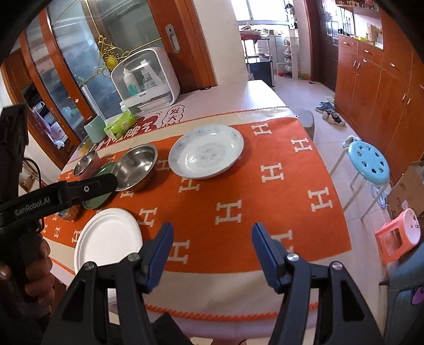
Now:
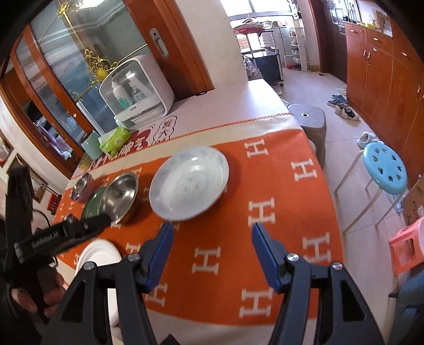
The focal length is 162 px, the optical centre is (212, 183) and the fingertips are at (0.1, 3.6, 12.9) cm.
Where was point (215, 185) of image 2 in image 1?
[230, 153]
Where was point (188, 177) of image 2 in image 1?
[205, 148]
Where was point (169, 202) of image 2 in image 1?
[187, 166]
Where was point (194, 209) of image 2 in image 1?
[214, 170]
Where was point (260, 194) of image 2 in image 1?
[269, 160]
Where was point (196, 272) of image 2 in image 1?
[220, 223]
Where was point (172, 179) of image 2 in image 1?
[189, 149]
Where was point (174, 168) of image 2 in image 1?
[190, 141]
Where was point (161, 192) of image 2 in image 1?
[179, 160]
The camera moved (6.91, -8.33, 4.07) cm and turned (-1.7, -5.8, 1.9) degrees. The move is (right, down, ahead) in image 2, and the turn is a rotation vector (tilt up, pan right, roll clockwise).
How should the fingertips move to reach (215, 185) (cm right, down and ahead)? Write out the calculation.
Same point in image 1: (230, 153)
Lens distortion: small
With the camera's turn undone = (230, 153) rotated by (1.7, 5.8, -1.9) degrees = (246, 147)
Disparity in y = 147 − 185 = -38 px
Pixels from centre = 147 − 183 = -36 px
Depth = (focal length × move down − pixels from centre × move ahead) / disparity = (162 × (-8.33) − (-36) × 4.07) / (-38) = (-1349.46 − (-146.52)) / (-38) = -1202.94 / (-38) = 31.7 cm
Right of the camera = (x − centre x) × depth / focal length = (215 − 212) × 31.7 / 162 = 0.6 cm
Down from the camera = (y − centre y) × depth / focal length = (185 − 183) × 31.7 / 162 = 0.4 cm
Offset = (right, down, depth) − fingertips = (0.6, 0.4, 31.7) − (0.1, 3.6, 12.9) = (0.5, -3.2, 18.8) cm
Would the fingertips close on that exact spot? no
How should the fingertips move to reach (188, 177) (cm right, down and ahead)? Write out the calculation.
Same point in image 1: (205, 148)
Lens distortion: small
With the camera's turn undone = (205, 148) rotated by (1.7, 5.8, -1.9) degrees = (220, 143)
Disparity in y = 143 − 177 = -34 px
Pixels from centre = 143 − 183 = -40 px
Depth = (focal length × move down − pixels from centre × move ahead) / disparity = (162 × (-8.33) − (-40) × 4.07) / (-34) = (-1349.46 − (-162.8)) / (-34) = -1186.66 / (-34) = 34.9 cm
Right of the camera = (x − centre x) × depth / focal length = (188 − 212) × 34.9 / 162 = -5.2 cm
Down from the camera = (y − centre y) × depth / focal length = (177 − 183) × 34.9 / 162 = -1.3 cm
Offset = (right, down, depth) − fingertips = (-5.2, -1.3, 34.9) − (0.1, 3.6, 12.9) = (-5.3, -4.9, 22.0) cm
Would the fingertips close on that exact spot? no
